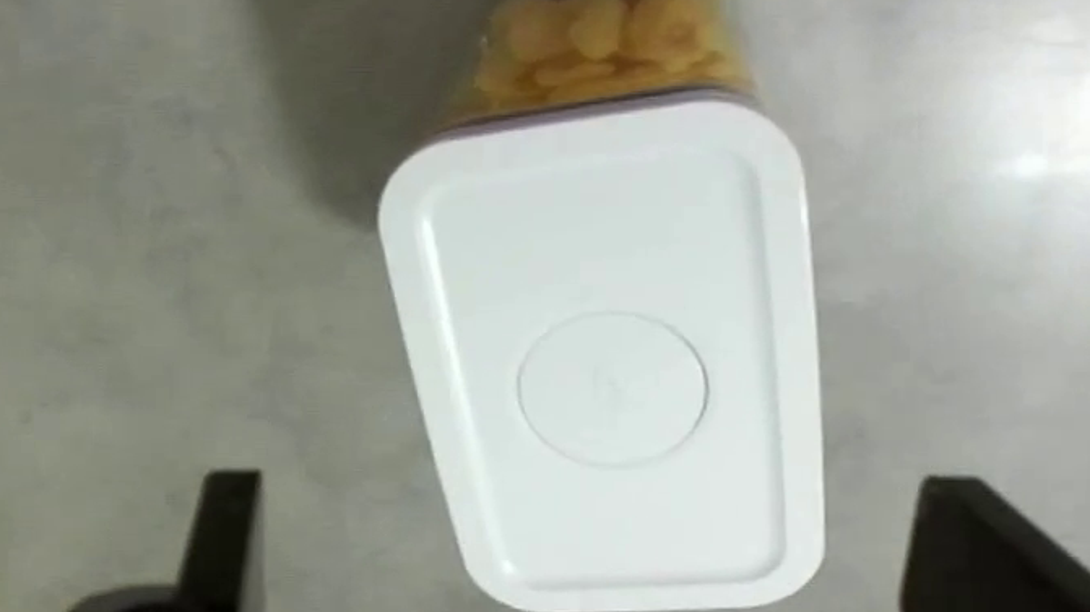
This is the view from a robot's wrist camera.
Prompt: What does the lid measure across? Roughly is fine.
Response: 107 millimeters.

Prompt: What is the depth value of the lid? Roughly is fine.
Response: 348 millimeters.

